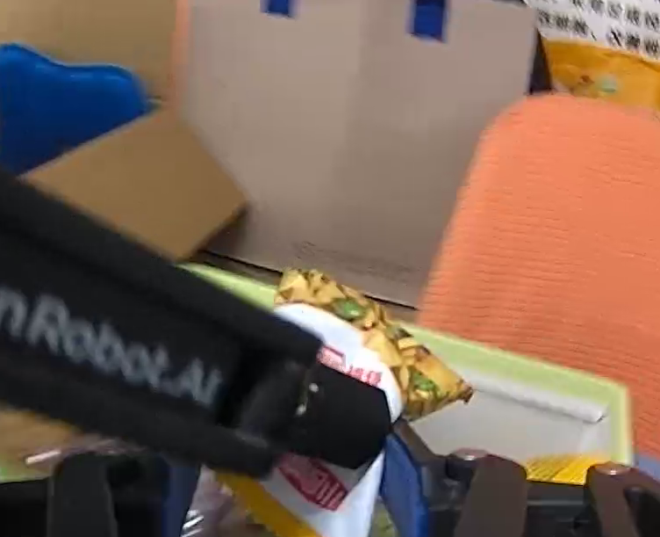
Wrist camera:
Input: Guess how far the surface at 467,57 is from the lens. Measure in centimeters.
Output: The depth is 69.4 centimeters.
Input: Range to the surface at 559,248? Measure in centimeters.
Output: Close to 59.8 centimeters.
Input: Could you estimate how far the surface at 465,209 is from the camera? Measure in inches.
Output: Its depth is about 24.6 inches.
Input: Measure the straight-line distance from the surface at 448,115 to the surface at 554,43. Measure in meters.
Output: It comes to 0.262 meters.
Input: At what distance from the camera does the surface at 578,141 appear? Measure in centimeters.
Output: Maybe 58.5 centimeters.
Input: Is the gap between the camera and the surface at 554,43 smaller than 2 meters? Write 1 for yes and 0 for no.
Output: 1
